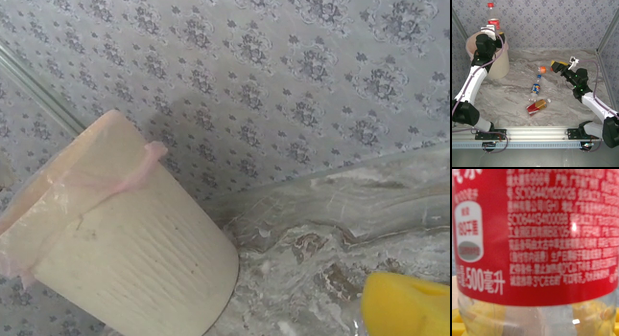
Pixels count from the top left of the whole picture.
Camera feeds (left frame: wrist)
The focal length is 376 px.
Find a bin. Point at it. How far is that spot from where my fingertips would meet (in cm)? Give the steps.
Where the fingertips would meet: pixel (177, 294), depth ≈ 9.3 cm
Bin: pixel (126, 247), depth ≈ 46.2 cm
Ahead = object depth - fingertip depth = 46.2 - 9.3 = 36.9 cm
Right of the fingertips ≈ -6.0 cm
Down from the fingertips ≈ 8.2 cm
Total distance = √(ahead² + right² + down²) = √(36.9² + (-6.0)² + 8.2²) = 38.3 cm
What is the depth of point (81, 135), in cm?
65.9
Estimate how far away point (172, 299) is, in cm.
49.7
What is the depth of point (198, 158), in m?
0.772
